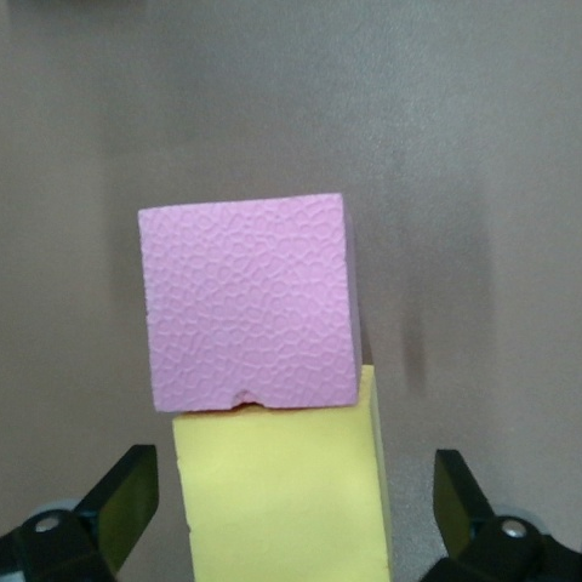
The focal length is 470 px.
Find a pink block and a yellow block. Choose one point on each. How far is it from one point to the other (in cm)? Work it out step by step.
Pink block: at (251, 296), depth ≈ 13.3 cm
Yellow block: at (286, 494), depth ≈ 13.7 cm
Difference in the image plane ≈ 5.9 cm
Depth difference = 13.7 − 13.3 = 0.4 cm
Straight-line distance = √(difference in the image plane² + depth difference²) = √(5.9² + 0.4²) = 5.9 cm
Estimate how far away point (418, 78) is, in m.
0.18
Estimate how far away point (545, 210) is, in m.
0.18
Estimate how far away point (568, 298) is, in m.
0.18
